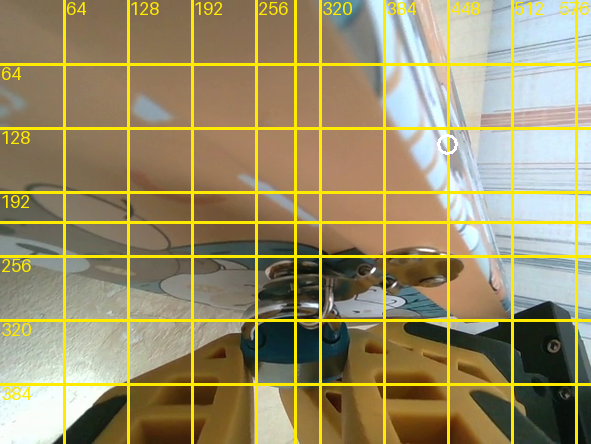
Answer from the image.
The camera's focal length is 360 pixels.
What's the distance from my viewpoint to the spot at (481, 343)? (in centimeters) 11.5
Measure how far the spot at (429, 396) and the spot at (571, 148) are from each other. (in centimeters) 64.2
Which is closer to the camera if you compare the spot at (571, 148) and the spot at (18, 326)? spot at (18, 326)
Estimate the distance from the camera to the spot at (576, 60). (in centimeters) 54.6
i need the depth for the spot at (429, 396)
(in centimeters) 6.7
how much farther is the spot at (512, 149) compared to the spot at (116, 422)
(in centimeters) 53.5
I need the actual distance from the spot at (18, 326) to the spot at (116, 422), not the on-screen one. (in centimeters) 6.7
